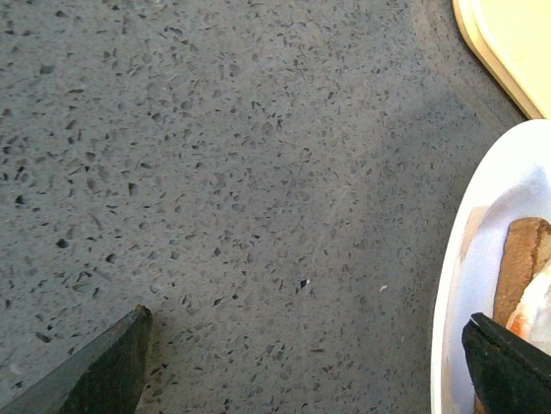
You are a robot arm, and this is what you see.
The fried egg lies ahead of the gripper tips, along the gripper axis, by 5.7 cm.
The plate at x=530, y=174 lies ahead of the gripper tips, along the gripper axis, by 9.6 cm.
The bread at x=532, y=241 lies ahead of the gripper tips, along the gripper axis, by 8.8 cm.
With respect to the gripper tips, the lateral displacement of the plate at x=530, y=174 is 11.4 cm right.
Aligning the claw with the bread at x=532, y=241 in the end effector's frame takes 12.1 cm right and 2.6 cm down.
